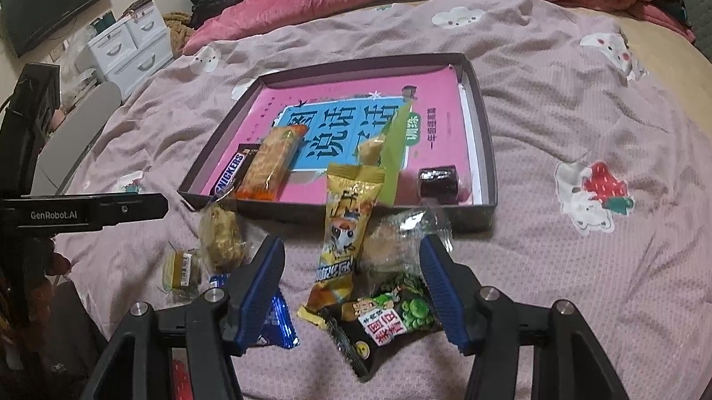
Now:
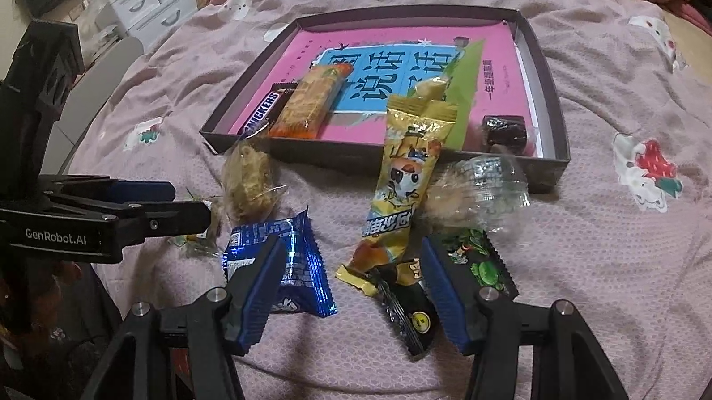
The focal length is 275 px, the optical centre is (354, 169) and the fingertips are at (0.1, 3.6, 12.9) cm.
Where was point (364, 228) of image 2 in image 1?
[316, 274]
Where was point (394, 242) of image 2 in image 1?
[340, 286]
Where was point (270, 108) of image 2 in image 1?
[237, 169]
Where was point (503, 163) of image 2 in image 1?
[427, 215]
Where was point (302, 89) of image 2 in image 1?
[263, 151]
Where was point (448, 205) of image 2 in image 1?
[380, 254]
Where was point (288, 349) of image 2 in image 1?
[261, 375]
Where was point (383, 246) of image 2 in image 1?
[331, 289]
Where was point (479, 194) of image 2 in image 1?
[403, 245]
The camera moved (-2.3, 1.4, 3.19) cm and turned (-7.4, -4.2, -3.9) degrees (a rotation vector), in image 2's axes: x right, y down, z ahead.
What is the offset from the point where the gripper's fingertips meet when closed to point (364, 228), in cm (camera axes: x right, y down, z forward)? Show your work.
In image 1: (316, 274)
Lens distortion: too large to triangulate
Estimated depth ≈ 15.4 cm
Right of the camera = (x - centre x) × depth / focal length = (364 - 354) × 15.4 / 275 = 0.6 cm
Down from the camera = (y - centre y) × depth / focal length = (228 - 169) × 15.4 / 275 = 3.3 cm
Offset = (right, down, depth) - fingertips = (0.6, 3.3, 15.4) - (0.1, 3.6, 12.9) = (0.5, -0.3, 2.5) cm
Between the fingers? no
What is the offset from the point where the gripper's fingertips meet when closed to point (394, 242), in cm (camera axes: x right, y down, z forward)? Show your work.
In image 1: (340, 286)
Lens distortion: too large to triangulate
Estimated depth ≈ 14.5 cm
Right of the camera ≈ 2.2 cm
Down from the camera ≈ 4.0 cm
Offset = (right, down, depth) - fingertips = (2.2, 4.0, 14.5) - (0.1, 3.6, 12.9) = (2.1, 0.4, 1.6) cm
Between the fingers? maybe
